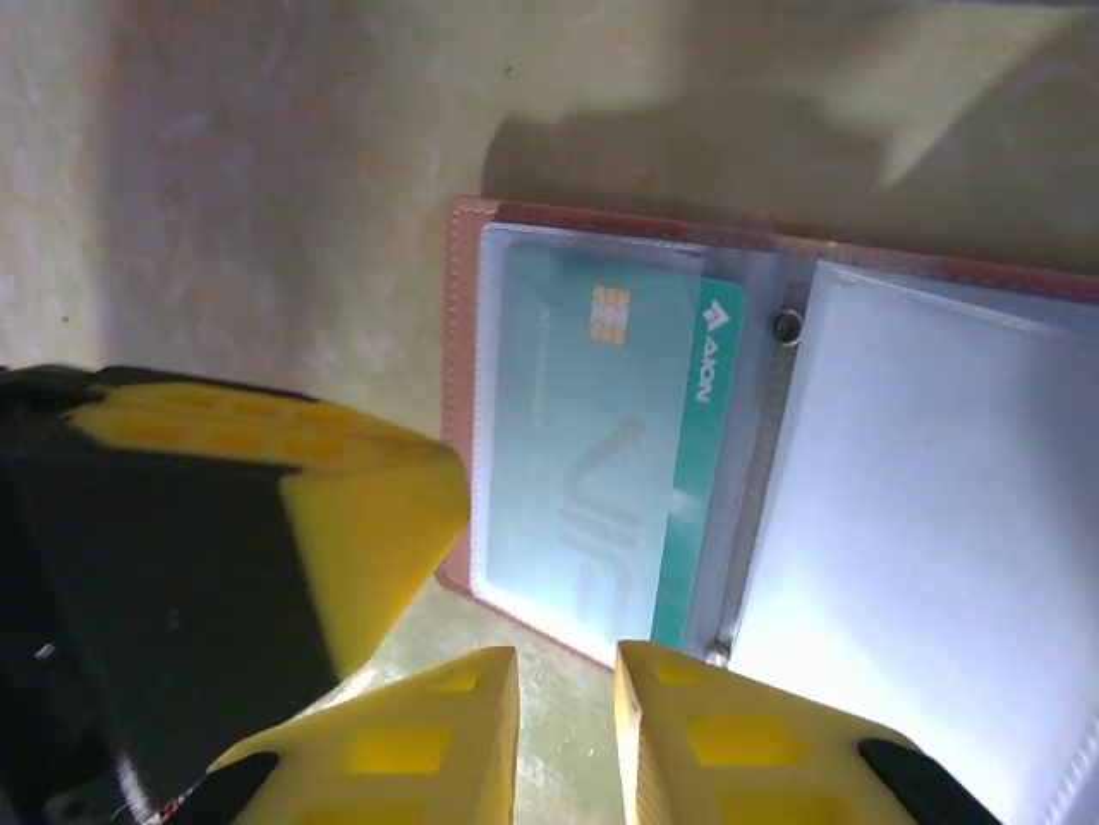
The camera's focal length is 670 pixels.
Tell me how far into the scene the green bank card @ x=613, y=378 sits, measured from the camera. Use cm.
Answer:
It's roughly 13.5 centimeters from the lens.
